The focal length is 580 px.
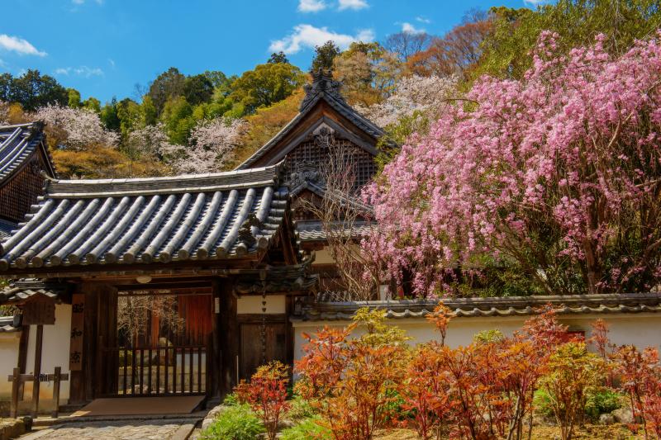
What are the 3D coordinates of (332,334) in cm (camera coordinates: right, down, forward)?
(2, 106, 535)

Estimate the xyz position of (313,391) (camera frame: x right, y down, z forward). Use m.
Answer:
(-0.18, 1.83, 6.19)

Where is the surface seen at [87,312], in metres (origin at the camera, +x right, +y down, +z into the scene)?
(-4.14, 1.58, 9.93)

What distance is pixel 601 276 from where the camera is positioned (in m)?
11.3

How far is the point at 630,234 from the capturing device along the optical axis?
484 inches

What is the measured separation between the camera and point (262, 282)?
360 inches

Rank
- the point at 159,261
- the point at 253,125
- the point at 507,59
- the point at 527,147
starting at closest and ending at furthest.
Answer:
1. the point at 159,261
2. the point at 527,147
3. the point at 507,59
4. the point at 253,125

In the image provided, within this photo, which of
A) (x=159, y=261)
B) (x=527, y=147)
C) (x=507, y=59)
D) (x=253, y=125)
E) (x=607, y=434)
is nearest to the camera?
(x=607, y=434)

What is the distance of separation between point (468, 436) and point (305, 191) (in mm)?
13298

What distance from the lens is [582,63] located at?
11484 mm

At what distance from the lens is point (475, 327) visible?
31.4 feet

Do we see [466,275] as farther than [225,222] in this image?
Yes

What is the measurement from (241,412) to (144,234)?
4.14 meters

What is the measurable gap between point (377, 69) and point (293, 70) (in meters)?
12.1

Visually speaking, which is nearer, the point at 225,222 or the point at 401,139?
the point at 225,222

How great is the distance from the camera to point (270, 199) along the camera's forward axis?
10.4 meters

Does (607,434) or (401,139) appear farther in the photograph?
(401,139)

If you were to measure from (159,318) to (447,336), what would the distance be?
12747mm

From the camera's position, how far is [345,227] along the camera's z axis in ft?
55.2

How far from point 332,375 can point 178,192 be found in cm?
701

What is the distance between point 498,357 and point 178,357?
1685cm

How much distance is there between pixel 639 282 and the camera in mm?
11719

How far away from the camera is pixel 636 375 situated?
214 inches
